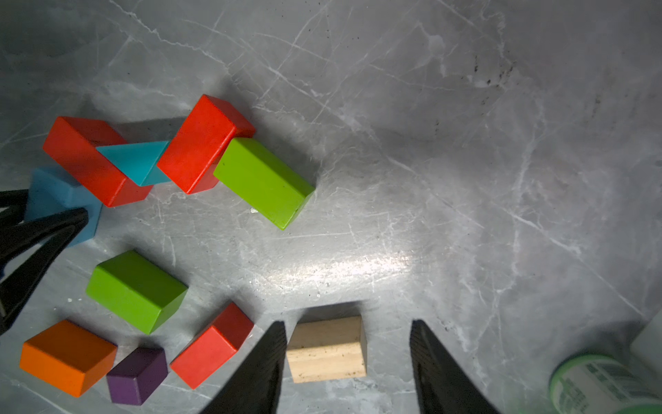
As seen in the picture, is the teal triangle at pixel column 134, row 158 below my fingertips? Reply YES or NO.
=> NO.
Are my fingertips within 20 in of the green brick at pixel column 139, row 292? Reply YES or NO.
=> YES
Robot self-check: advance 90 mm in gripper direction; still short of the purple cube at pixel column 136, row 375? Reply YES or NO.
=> NO
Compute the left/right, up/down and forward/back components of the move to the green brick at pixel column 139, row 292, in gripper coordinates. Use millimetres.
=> Move the gripper 160 mm to the left, 54 mm down and 72 mm forward.
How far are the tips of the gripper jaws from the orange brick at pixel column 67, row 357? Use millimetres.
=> Roughly 283 mm.
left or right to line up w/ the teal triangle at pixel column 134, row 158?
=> Should be left.
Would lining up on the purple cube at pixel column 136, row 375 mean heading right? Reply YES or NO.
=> NO
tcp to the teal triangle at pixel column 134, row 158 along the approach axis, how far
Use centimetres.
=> Around 9.3 cm to go.
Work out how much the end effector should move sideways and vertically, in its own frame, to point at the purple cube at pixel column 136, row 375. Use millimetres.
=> The in-plane displacement from the gripper axis to the purple cube at pixel column 136, row 375 amounts to 178 mm to the left and 130 mm down.
